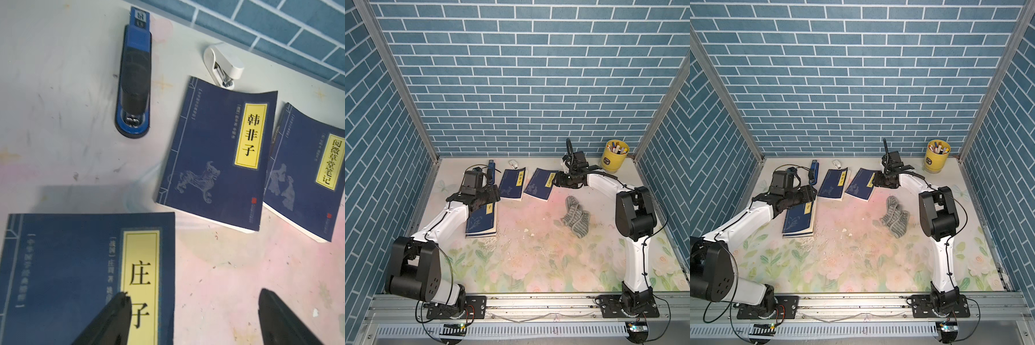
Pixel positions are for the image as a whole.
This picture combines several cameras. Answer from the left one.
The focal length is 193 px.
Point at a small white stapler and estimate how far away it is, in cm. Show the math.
Position in the image: (223, 67)
Endpoints: (208, 46), (234, 80)
Size in the image = √((234 - 208)² + (80 - 46)²) = 43 px
Actual size ≈ 6.2 cm
Distance from the camera = focal length × actual size / size in the image = 193 × 6.2 / 43 = 27.8 cm
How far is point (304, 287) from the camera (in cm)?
27.1
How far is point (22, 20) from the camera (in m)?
0.23
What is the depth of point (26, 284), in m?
0.14
